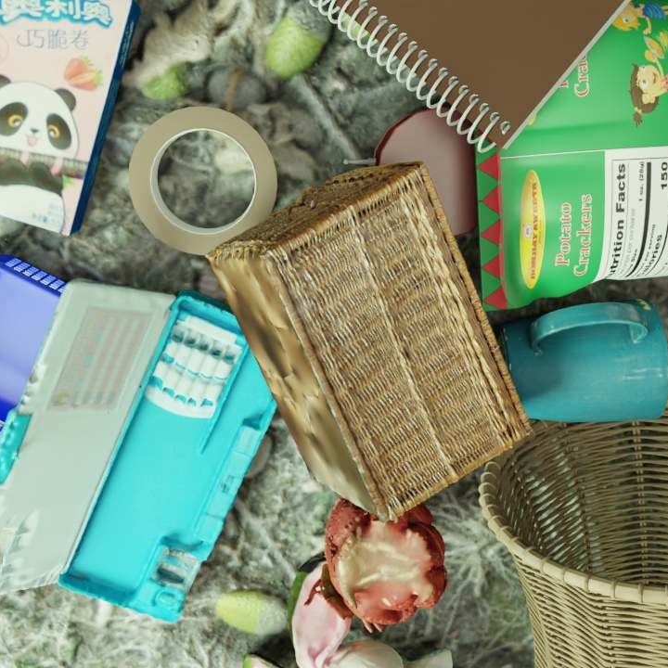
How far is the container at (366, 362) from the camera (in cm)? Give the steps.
Opposite edges: (309, 187), (448, 486)
Real span ≈ 20.5 cm
Span in the image = √((448 − 309)² + (486 − 187)²) = 330 px
Focal length ≈ 850 px
Depth = focal length × real span / span in the image = 850 × 20.5 / 330 = 52.8 cm
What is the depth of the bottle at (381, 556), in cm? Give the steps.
Opposite edges: (315, 583), (447, 583)
Real span ≈ 9.0 cm
Span in the image = 447 − 315 = 132 px
Depth = focal length × real span / span in the image = 850 × 9.0 / 132 = 58.0 cm
